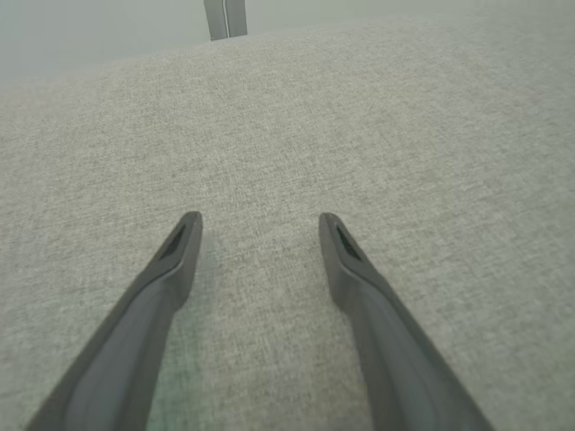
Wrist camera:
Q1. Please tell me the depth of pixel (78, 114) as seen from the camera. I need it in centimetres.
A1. 16.6 cm

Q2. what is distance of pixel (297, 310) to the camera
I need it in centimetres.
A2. 9.3 cm

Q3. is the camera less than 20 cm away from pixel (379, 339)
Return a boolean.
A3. true

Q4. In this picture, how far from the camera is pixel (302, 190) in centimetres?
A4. 12.4 cm

